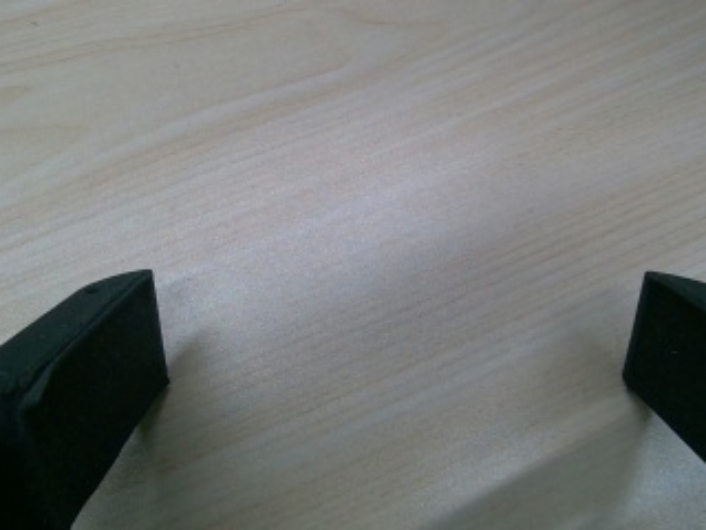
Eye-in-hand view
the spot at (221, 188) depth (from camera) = 15.3 cm
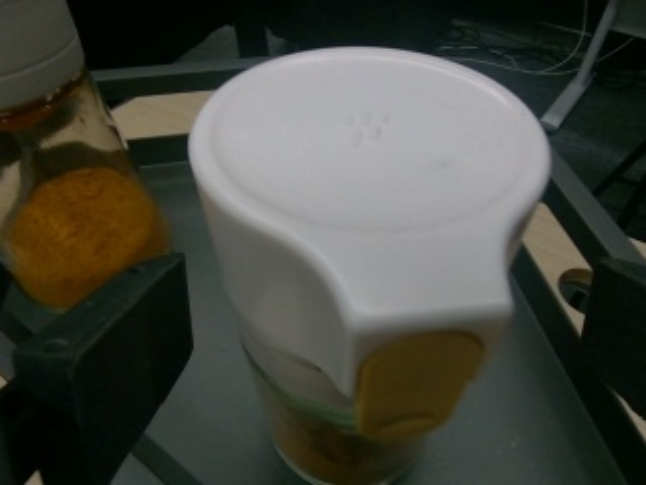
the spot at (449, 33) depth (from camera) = 253.7 cm
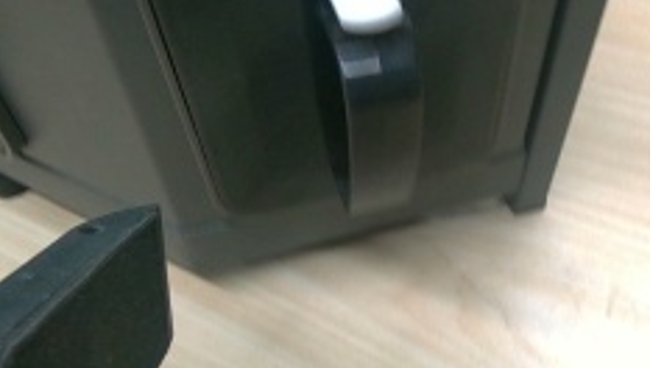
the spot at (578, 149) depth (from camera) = 22.1 cm
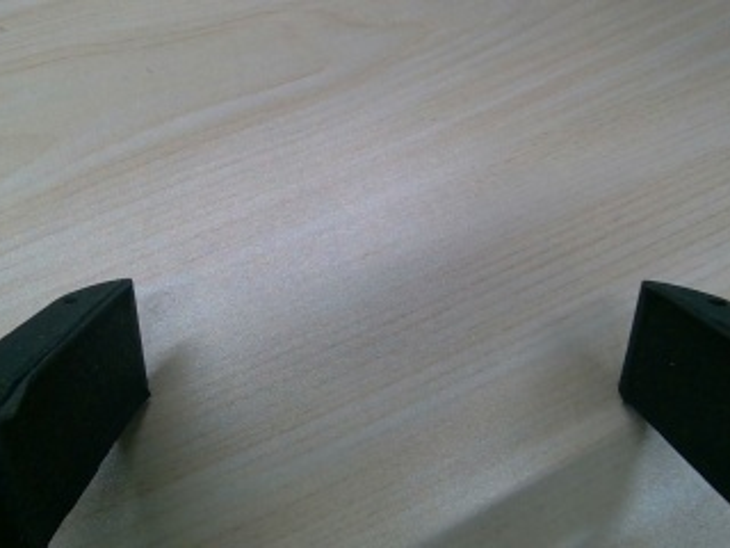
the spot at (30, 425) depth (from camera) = 6.4 cm
